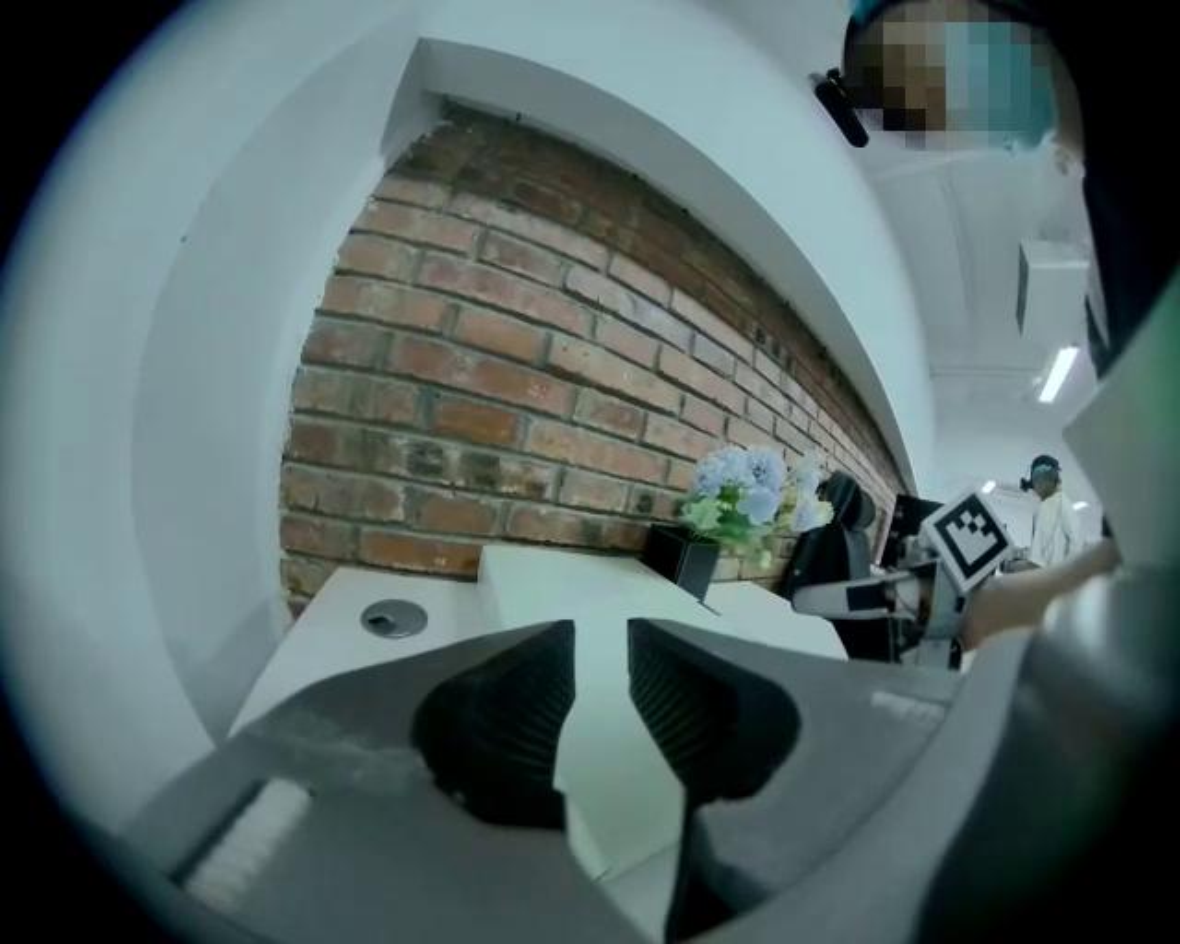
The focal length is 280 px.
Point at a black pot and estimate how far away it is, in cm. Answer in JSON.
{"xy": [683, 559], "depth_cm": 37.7}
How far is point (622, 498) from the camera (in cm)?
42.2
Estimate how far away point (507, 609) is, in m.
0.19
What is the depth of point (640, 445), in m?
0.42
